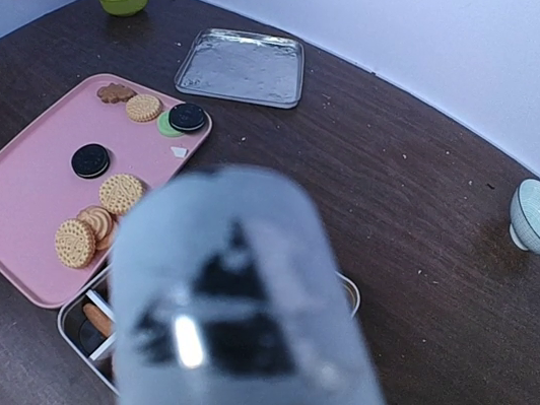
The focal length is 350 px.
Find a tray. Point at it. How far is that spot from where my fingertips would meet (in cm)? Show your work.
Where the fingertips would meet: at (234, 351), depth ≈ 9.2 cm
Tray: at (234, 65), depth ≈ 53.7 cm
Ahead = object depth - fingertip depth = 53.7 - 9.2 = 44.5 cm
Right of the fingertips ≈ 0.7 cm
Down from the fingertips ≈ -21.7 cm
Distance = √(ahead² + right² + down²) = √(44.5² + 0.7² + (-21.7)²) = 49.5 cm
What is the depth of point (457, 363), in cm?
25.7
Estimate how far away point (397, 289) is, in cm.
31.2
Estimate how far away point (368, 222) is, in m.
0.364
